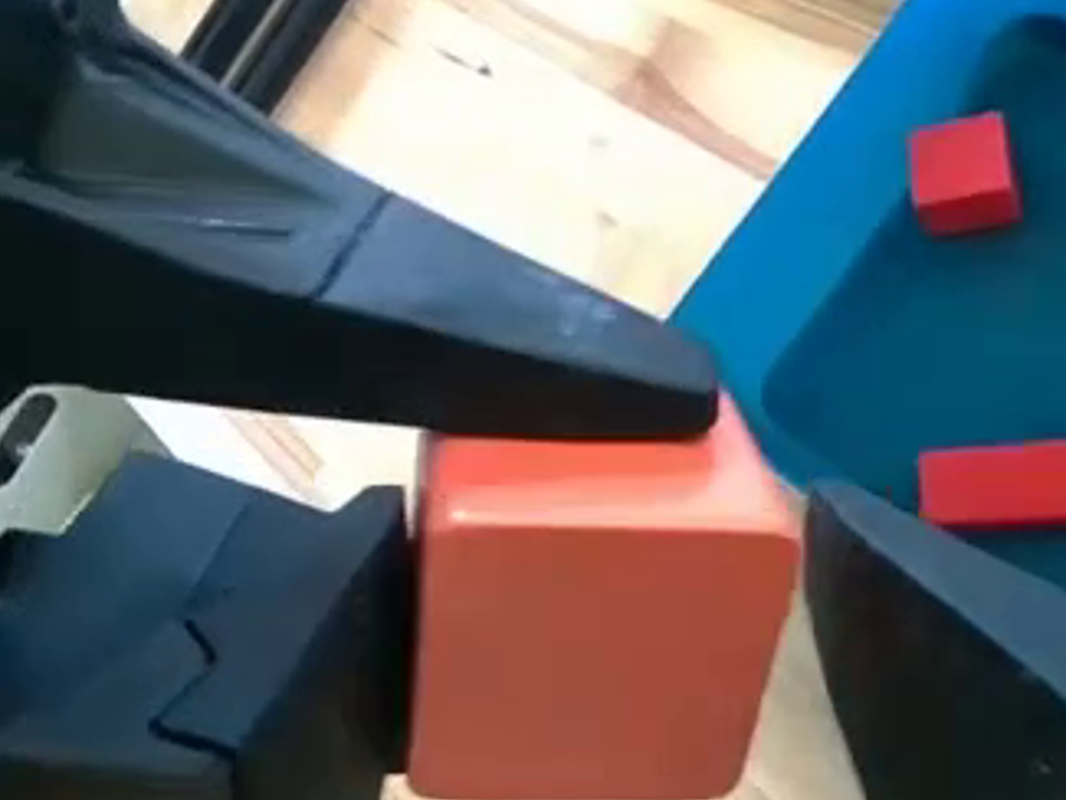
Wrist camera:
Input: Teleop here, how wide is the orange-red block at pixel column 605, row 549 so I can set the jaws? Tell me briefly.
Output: Approximately 32 millimetres.
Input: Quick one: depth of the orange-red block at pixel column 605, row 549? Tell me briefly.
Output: The orange-red block at pixel column 605, row 549 sits about 88 millimetres away.
